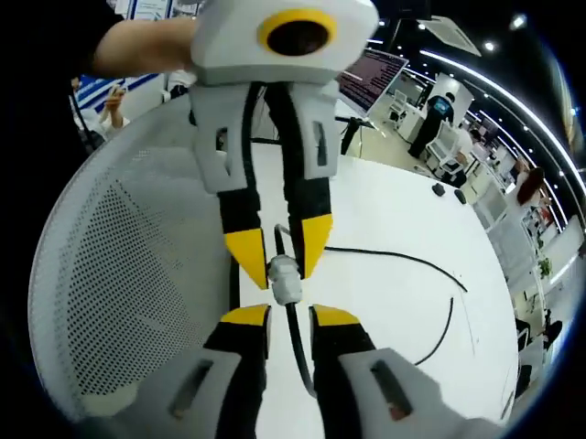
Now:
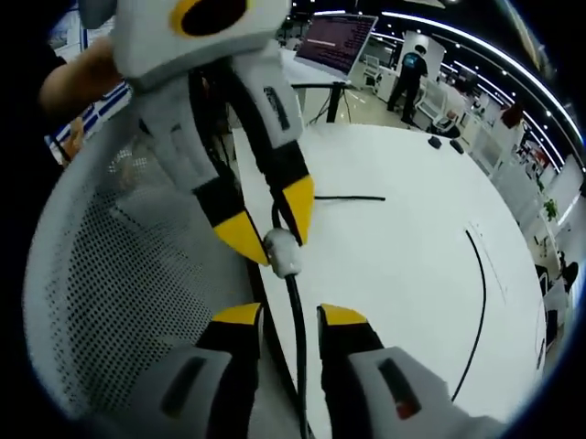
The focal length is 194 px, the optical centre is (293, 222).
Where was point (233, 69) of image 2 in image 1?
moved
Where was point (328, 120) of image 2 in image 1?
[341, 151]
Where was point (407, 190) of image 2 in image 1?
[399, 234]
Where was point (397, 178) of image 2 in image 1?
[392, 221]
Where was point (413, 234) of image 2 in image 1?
[393, 276]
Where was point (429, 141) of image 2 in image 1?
[433, 187]
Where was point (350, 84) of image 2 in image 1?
[367, 121]
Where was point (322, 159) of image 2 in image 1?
hidden
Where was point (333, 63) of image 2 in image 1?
[356, 98]
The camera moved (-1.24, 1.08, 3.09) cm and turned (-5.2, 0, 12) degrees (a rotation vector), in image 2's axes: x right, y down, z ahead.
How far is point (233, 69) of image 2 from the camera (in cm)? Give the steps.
Same point in image 1: it moved, so can't triangulate
Depth by eye ≈ 6.6 cm
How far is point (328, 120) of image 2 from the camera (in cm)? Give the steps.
Same point in image 1: (341, 151)
Lens distortion: too large to triangulate
Depth by eye ≈ 67.6 cm
